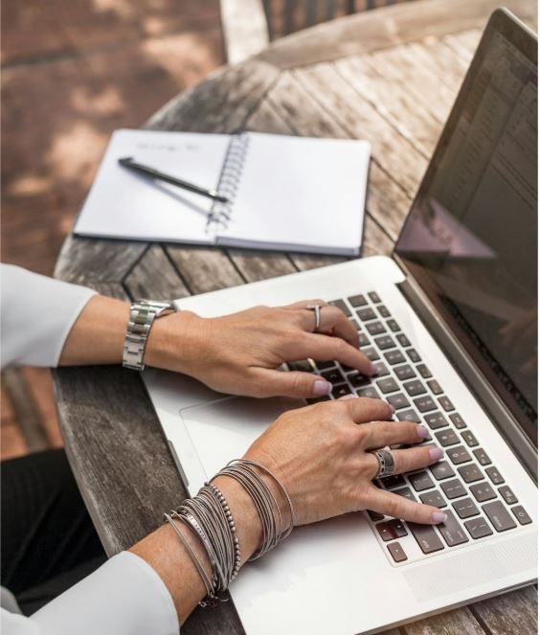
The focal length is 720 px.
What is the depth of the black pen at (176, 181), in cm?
112.9
